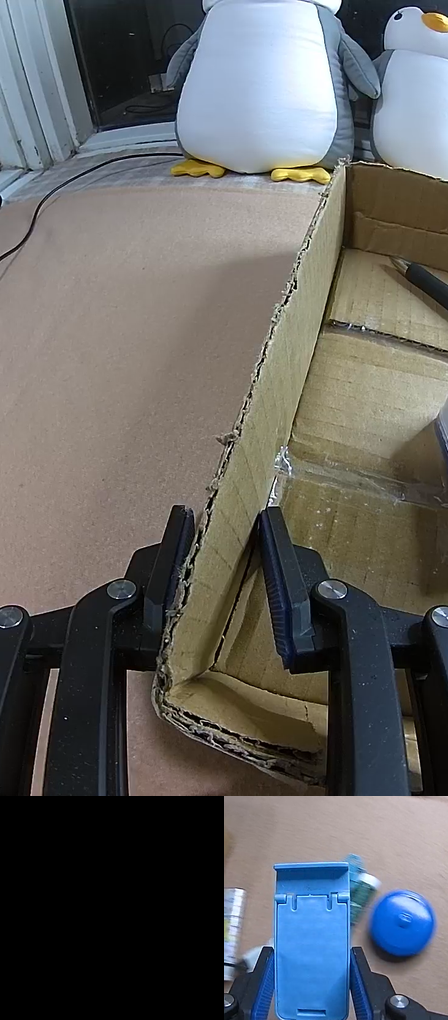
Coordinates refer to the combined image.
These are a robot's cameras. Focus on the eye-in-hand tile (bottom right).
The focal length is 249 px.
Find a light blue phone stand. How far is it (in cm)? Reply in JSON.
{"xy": [311, 933], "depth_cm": 11.3}
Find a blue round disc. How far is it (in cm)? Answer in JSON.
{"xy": [402, 922], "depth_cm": 17.0}
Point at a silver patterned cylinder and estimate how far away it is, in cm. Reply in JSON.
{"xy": [226, 929], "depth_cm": 20.3}
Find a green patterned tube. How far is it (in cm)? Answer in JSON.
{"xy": [361, 892], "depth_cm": 18.7}
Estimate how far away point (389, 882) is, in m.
0.20
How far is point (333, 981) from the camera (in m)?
0.11
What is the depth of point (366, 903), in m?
0.19
